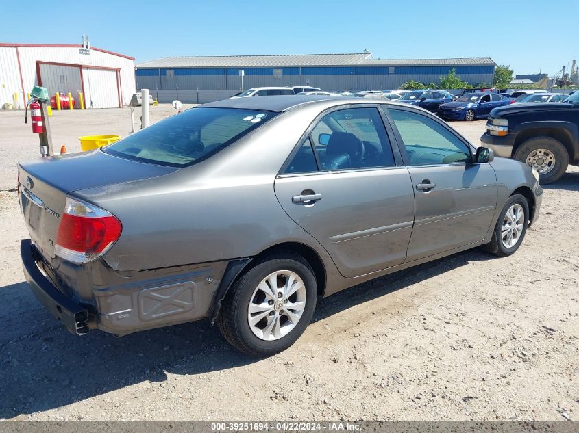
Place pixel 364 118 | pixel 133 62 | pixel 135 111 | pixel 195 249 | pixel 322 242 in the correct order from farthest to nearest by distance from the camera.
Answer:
pixel 133 62 > pixel 135 111 > pixel 364 118 > pixel 322 242 > pixel 195 249

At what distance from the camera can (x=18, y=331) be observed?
134 inches

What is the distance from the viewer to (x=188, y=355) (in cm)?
319

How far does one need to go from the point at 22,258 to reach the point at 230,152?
1.60 m

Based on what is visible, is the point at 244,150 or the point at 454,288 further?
the point at 454,288

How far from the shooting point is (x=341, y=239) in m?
3.32

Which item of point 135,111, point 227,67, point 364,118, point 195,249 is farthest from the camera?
point 227,67

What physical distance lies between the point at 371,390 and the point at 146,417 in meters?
1.29

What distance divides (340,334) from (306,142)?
1.42 metres

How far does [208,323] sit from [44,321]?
1214 mm

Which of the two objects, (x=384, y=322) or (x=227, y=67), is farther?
(x=227, y=67)

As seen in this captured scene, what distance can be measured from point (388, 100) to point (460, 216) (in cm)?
121

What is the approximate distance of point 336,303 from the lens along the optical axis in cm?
402

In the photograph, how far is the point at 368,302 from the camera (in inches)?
159

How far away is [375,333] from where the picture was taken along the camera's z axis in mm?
3508

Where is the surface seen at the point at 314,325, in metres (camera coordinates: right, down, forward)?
(0.19, 0.83, 3.63)

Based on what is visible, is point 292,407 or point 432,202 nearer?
point 292,407

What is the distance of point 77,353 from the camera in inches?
125

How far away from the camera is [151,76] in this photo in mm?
63031

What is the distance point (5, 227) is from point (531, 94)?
30881 mm

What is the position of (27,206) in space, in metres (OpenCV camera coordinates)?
(-1.74, -0.07, 3.15)

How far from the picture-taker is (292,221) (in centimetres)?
300

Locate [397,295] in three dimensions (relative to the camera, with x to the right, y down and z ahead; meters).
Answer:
(0.94, 0.69, 4.14)
